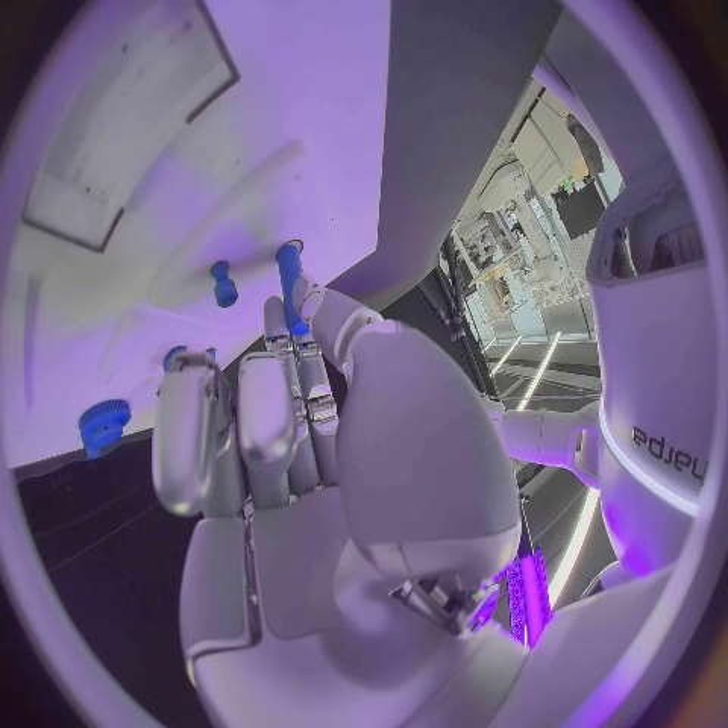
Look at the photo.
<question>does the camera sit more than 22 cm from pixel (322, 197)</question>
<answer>no</answer>
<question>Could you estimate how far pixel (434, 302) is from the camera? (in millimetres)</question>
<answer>roughly 643 mm</answer>
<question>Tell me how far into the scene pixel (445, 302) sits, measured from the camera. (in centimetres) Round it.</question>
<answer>roughly 66 cm</answer>
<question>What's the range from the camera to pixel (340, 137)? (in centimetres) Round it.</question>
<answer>roughly 9 cm</answer>
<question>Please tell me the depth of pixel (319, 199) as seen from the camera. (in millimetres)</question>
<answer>roughly 119 mm</answer>
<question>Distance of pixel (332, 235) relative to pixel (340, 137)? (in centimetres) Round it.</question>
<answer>roughly 8 cm</answer>
